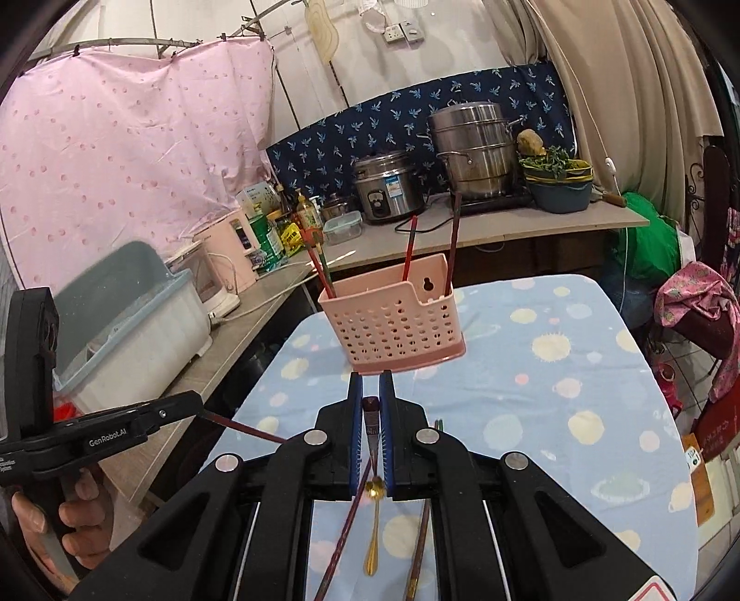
Prompt: Looking at the pink perforated utensil holder, how wide is it (m)?
Response: 0.178

Prompt: Where along the depth axis is the pink perforated utensil holder, counting from the camera (m)?
Response: 0.398

Prompt: what's the real distance the dark red chopstick at 412,234 to the pink perforated utensil holder at 391,324
Use m.
Response: 0.132

